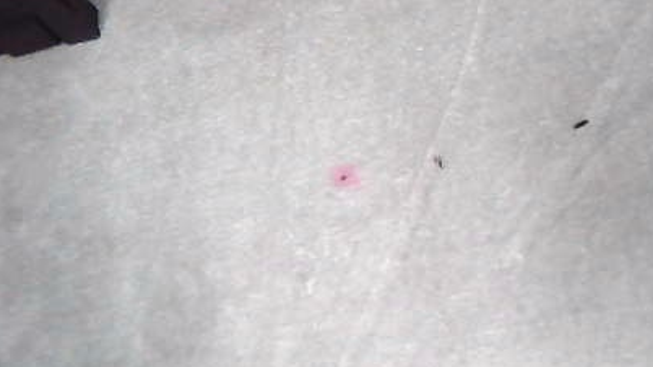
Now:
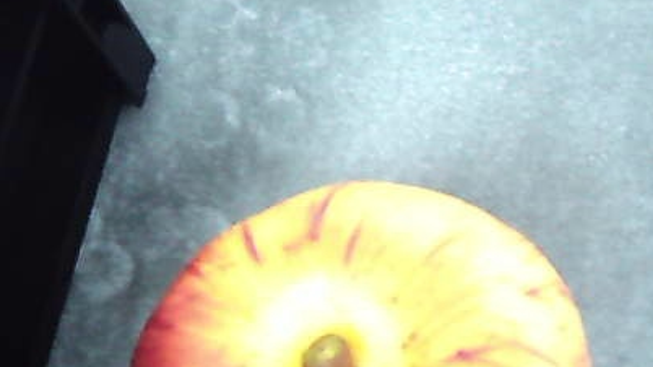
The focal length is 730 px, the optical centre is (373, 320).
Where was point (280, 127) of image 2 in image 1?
out of view
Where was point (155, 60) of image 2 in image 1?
out of view
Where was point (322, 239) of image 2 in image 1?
out of view
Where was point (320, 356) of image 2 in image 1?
out of view
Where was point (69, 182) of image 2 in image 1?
out of view
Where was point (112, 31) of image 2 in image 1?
out of view
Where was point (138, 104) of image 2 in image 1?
out of view
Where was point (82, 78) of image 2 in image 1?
out of view
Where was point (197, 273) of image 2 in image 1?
out of view
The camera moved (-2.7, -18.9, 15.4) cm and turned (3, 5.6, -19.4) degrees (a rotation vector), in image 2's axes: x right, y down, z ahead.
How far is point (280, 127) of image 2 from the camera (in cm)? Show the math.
In image 1: out of view, so can't triangulate
Estimated depth ≈ 17.4 cm
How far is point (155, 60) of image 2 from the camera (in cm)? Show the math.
In image 1: out of view, so can't triangulate
Estimated depth ≈ 17.9 cm
